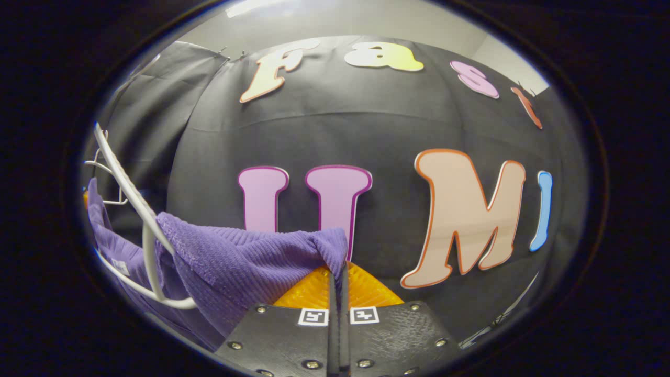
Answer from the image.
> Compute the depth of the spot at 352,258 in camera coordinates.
278 millimetres, roughly.
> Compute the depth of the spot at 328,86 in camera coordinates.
342 millimetres, roughly.
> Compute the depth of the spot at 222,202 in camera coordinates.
338 millimetres, roughly.
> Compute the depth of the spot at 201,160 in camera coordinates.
367 millimetres, roughly.
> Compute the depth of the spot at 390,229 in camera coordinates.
272 millimetres, roughly.
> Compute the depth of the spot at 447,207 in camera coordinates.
240 millimetres, roughly.
